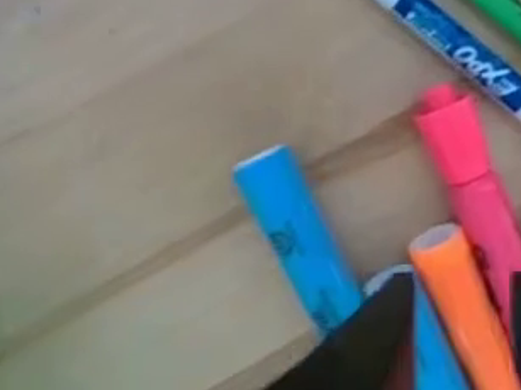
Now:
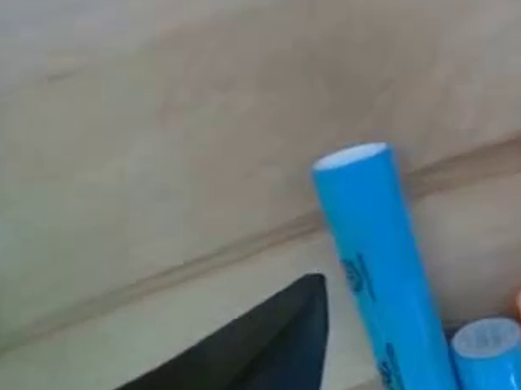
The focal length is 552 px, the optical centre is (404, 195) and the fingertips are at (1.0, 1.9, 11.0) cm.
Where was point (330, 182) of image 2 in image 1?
[248, 178]
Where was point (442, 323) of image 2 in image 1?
[356, 276]
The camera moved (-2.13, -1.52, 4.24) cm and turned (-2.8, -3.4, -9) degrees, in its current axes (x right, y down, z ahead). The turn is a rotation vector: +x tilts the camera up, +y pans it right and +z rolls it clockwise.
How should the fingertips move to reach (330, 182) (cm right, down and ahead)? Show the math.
Match in image 1: (248, 178)
Lens distortion: small
Without the rotation = (248, 178) rotated by (2.8, 3.4, 9) degrees = (289, 130)
Disparity in y = 130 - 182 = -52 px
Pixels from centre = 130 - 195 = -65 px
Depth = (focal length * move down - pixels from centre * move ahead) / disparity = (552 * (-1.52) - (-65) * 4.24) / (-52) = (-839.04 - (-275.6)) / (-52) = -563.44 / (-52) = 10.8 cm
Right of the camera = (x - centre x) * depth / focal length = (330 - 404) * 10.8 / 552 = -1.4 cm
Down from the camera = (y - centre y) * depth / focal length = (182 - 195) * 10.8 / 552 = -0.3 cm
From the fingertips = (right, down, depth) - fingertips = (-1.4, -0.3, 10.8) - (1.0, 1.9, 11.0) = (-2.4, -2.2, -0.2) cm
If I closed now, would that point be between the fingertips? no
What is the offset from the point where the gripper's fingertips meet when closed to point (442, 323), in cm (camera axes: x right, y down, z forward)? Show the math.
Match in image 1: (356, 276)
Lens distortion: small
Without the rotation = (356, 276) rotated by (2.8, 3.4, 9) degrees = (379, 243)
Disparity in y = 243 - 323 = -80 px
Pixels from centre = 243 - 195 = 48 px
Depth = (focal length * move down - pixels from centre * move ahead) / disparity = (552 * (-1.52) - 48 * 4.24) / (-80) = (-839.04 - 203.52) / (-80) = -1042.56 / (-80) = 13.0 cm
Right of the camera = (x - centre x) * depth / focal length = (442 - 404) * 13.0 / 552 = 0.9 cm
Down from the camera = (y - centre y) * depth / focal length = (323 - 195) * 13.0 / 552 = 3.0 cm
From the fingertips = (right, down, depth) - fingertips = (0.9, 3.0, 13.0) - (1.0, 1.9, 11.0) = (-0.1, 1.1, 2.0) cm
If I closed now, would that point be between the fingertips? no
